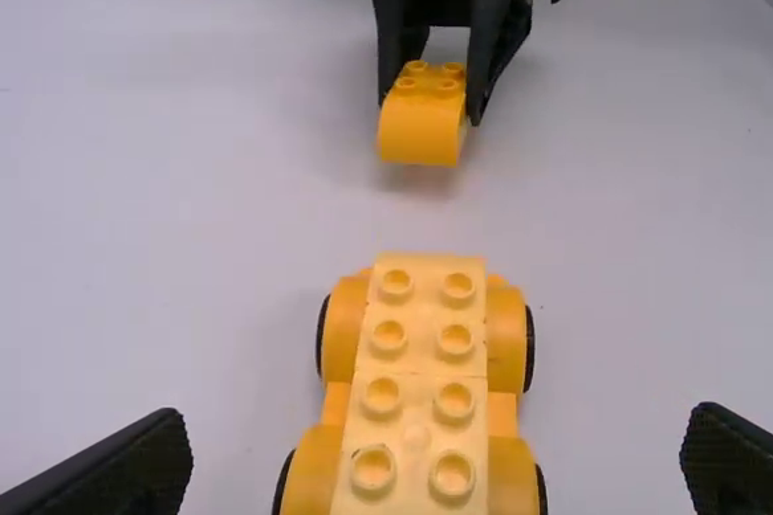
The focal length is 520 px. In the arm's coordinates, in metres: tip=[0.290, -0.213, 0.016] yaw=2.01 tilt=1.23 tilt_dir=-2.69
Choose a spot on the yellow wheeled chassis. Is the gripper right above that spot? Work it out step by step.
Yellow wheeled chassis: pixel (418, 416)
Spot straight below the gripper: (440, 467)
Gap right in the image ≈ -0.006 m
Gap up in the image ≈ 0.011 m
Image right, in the arm's axes = (cos(yaw), sin(yaw)) = (cos(2.01), sin(2.01)) = (-0.425, 0.905)
Image up, in the arm's axes = (-sin(yaw), cos(yaw)) = (-0.905, -0.425)
Move = gap right × image right + gap up × image up = -0.006 × (-0.425, 0.905) + 0.011 × (-0.905, -0.425) = (-0.007, -0.010) m
Target = tip + move = (0.290, -0.213) + (-0.007, -0.010) = (0.283, -0.223) m
Length of the move = √((-0.007)² + (-0.010)²) = 0.012 m
Lined up (within 0.02 m)? 0.012 < 0.02, so yes
